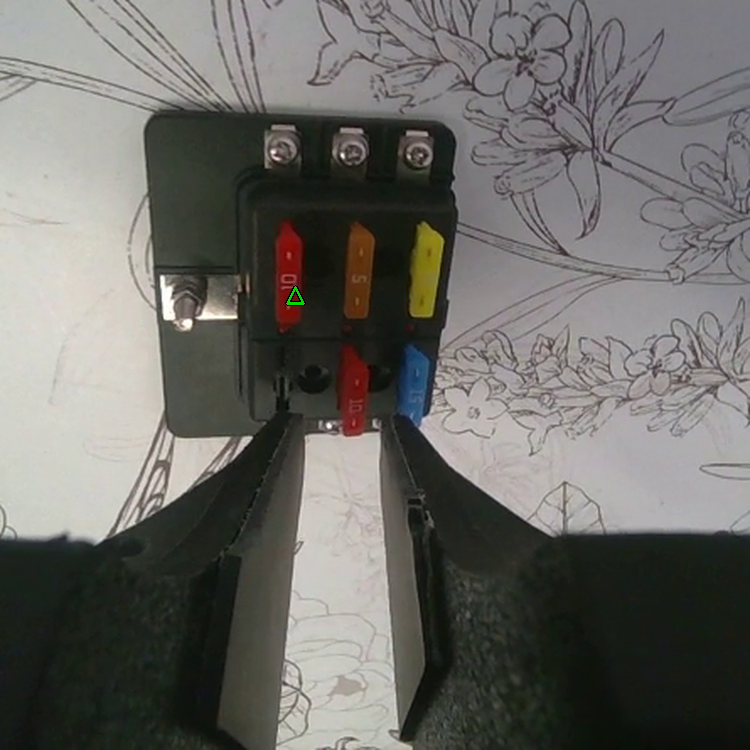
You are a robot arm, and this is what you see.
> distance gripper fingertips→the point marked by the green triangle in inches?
1.2 inches
